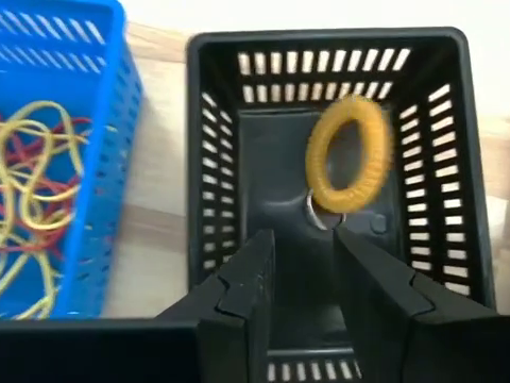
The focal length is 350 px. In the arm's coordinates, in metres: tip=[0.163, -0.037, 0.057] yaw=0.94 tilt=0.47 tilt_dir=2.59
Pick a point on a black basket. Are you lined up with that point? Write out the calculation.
Black basket: at (423, 160)
Where the gripper would land: (304, 242)
Gap right in the picture ~ 0.056 m
Gap up in the picture ~ 0.039 m
Picture right, in the arm's axes = (cos(yaw), sin(yaw)) = (cos(0.94), sin(0.94)) = (0.590, 0.808)
Picture up, in the arm's axes = (-sin(yaw), cos(yaw)) = (-0.808, 0.590)
Move = gap right * picture right + gap up * picture up = 0.056 * (0.590, 0.808) + 0.039 * (-0.808, 0.590) = (0.002, 0.068) m
Goal = tip + move = (0.163, -0.037) + (0.002, 0.068) = (0.165, 0.031) m
Distance to move = sqrt(0.002**2 + 0.068**2) = 0.068 m
Lined up (within 0.02 m)? 0.068 >= 0.02, so no
